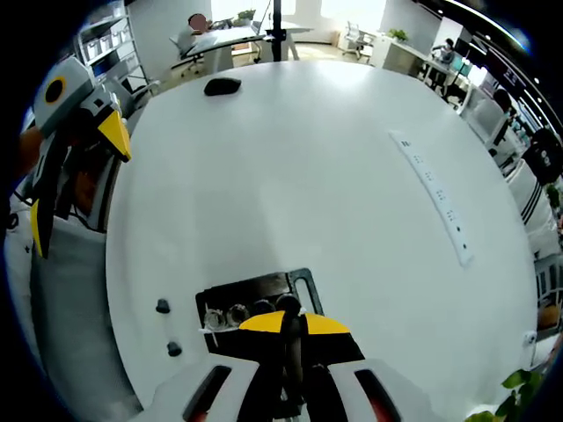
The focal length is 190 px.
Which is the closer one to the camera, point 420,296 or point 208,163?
point 420,296

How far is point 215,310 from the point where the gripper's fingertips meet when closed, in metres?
0.072

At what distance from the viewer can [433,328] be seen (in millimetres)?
175

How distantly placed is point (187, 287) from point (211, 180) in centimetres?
14.9

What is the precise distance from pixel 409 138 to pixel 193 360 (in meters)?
0.536

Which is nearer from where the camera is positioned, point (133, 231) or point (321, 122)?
point (133, 231)

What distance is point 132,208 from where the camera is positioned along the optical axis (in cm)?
22.4

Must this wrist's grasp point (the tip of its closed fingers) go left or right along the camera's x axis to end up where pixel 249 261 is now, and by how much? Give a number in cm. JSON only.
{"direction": "left", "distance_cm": 5.1}

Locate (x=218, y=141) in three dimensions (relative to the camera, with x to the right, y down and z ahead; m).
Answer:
(-0.121, -0.139, 0.278)

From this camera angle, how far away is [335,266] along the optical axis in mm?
208

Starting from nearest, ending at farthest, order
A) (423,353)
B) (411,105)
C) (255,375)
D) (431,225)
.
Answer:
(255,375), (423,353), (431,225), (411,105)

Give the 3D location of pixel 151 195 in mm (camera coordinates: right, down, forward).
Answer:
(-220, -45, 234)

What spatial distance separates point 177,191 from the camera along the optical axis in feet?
0.782

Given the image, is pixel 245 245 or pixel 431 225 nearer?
pixel 245 245

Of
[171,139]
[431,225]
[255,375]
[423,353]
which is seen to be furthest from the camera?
[171,139]

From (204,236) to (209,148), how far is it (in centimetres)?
15.6

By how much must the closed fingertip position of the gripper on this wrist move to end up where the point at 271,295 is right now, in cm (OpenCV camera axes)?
(-2.0, 0.0, 2.6)

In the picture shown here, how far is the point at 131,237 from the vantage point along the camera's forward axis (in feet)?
0.676

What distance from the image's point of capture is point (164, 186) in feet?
0.791

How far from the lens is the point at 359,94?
373mm

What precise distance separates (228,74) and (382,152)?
0.489 metres

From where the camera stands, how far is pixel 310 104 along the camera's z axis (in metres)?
0.333

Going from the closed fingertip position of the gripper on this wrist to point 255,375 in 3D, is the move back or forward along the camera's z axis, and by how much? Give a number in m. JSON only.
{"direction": "back", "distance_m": 0.074}

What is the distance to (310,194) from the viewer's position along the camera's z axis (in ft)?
0.799

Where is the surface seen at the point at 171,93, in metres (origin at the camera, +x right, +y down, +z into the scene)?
(-0.353, -0.390, 0.369)

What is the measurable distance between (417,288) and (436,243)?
0.084m

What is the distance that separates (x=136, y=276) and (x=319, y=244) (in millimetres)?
253
